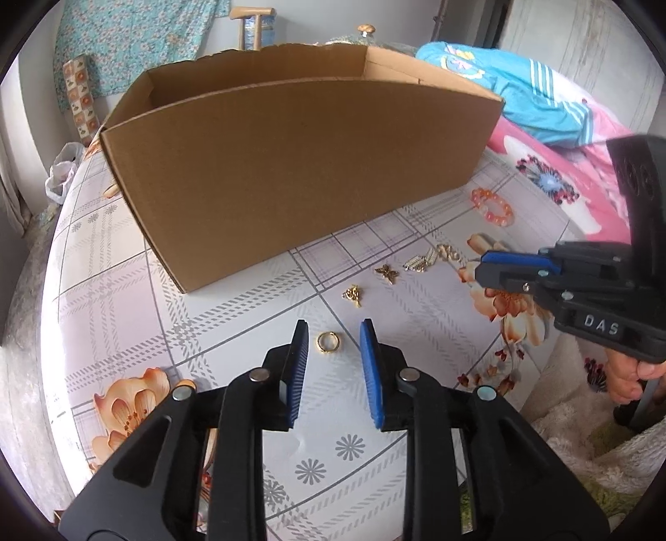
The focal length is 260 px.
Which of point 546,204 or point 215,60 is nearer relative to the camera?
point 215,60

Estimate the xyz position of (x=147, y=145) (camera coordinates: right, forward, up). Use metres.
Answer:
(-0.070, 0.068, 0.045)

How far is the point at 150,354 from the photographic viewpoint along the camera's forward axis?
0.117 meters

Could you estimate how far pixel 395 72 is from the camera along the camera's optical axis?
0.257 m

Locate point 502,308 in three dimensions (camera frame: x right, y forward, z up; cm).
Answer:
(13.0, 16.6, -3.4)

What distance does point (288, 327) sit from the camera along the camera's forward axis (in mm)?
143

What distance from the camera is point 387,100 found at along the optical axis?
111 millimetres

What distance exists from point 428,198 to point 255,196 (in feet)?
0.568

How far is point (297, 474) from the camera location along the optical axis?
0.095 metres

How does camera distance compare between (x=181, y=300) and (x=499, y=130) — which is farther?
(x=499, y=130)

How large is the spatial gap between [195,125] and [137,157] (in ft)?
0.086

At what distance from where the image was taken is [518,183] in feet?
0.850

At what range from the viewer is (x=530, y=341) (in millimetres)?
150

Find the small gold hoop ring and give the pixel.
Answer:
(328, 342)

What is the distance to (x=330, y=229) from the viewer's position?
0.181 m

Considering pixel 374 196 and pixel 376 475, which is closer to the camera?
pixel 376 475

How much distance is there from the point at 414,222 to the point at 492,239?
0.084 metres

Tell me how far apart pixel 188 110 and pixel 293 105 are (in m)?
0.043
